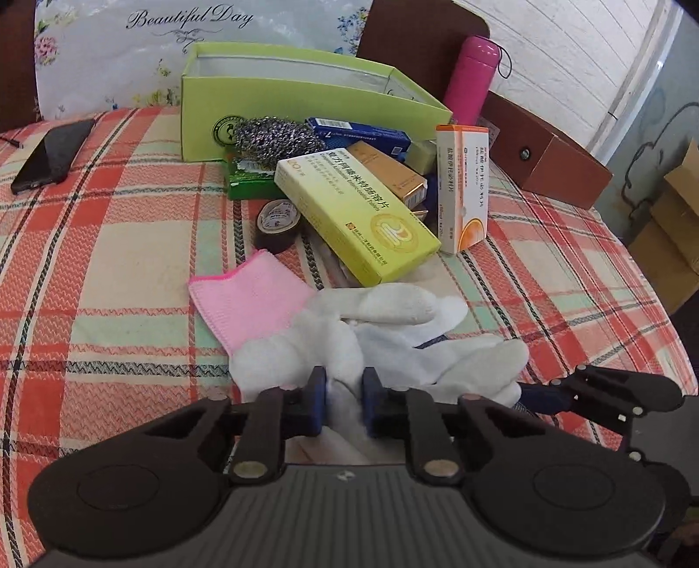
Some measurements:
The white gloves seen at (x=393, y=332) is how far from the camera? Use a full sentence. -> In this image, the depth of the white gloves seen at (x=393, y=332) is roughly 16.2 cm.
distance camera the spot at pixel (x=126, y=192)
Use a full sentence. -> The z-distance from the camera to the spot at pixel (x=126, y=192) is 22.1 cm.
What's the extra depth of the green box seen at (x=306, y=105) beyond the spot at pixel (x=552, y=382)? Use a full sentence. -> The additional distance from the camera to the green box seen at (x=306, y=105), beyond the spot at pixel (x=552, y=382), is 8.0 cm.
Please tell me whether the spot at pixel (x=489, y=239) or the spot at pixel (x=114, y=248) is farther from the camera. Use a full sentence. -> Given the spot at pixel (x=489, y=239) and the spot at pixel (x=114, y=248), the farther one from the lens is the spot at pixel (x=489, y=239).
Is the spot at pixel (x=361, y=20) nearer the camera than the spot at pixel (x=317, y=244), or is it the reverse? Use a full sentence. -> Between the spot at pixel (x=317, y=244) and the spot at pixel (x=361, y=20), the nearer to the camera turns out to be the spot at pixel (x=317, y=244).
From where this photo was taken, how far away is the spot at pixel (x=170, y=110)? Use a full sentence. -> Measured from the camera, the spot at pixel (x=170, y=110) is 32.6 cm away.
